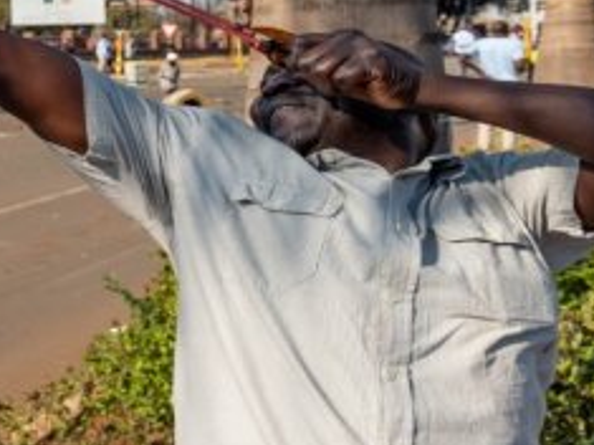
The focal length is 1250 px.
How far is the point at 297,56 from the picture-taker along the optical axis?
1.84 meters

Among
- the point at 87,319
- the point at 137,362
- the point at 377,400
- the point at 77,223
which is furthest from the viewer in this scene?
the point at 77,223

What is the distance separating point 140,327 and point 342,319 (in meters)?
2.68

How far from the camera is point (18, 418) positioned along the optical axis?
14.9 feet

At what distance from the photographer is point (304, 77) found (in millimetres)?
1859

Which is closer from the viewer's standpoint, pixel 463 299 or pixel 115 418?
pixel 463 299

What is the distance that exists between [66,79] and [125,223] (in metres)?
9.06

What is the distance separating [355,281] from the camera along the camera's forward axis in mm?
1781

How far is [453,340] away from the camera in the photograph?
1.79m

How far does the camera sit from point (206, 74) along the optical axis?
132ft

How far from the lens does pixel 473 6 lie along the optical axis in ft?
214

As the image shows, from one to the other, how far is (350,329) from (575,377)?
2.14 m

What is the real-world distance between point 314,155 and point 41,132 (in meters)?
0.42

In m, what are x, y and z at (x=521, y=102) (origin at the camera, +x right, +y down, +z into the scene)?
(0.32, -0.18, 1.88)

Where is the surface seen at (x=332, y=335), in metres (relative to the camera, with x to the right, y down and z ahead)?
(0.05, 0.16, 1.78)

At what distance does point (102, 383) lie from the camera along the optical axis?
4288 millimetres

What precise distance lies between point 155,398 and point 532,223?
2270 mm

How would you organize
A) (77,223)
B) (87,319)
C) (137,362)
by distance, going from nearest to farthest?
(137,362)
(87,319)
(77,223)

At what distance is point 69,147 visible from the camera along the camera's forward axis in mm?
1789

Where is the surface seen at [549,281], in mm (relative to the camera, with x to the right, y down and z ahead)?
(358, 84, 1883)

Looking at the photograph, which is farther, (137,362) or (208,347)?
(137,362)

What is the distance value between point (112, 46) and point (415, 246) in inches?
1376

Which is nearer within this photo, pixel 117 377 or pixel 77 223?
pixel 117 377
